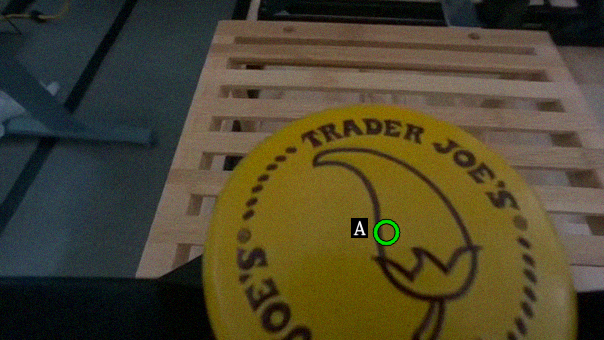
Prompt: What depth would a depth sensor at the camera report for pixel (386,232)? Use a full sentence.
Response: The depth of pixel (386,232) is 58 millimetres.

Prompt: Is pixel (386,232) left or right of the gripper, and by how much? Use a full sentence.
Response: Seen from the wrist camera, pixel (386,232) is offset from the fingertips by 6 millimetres right.

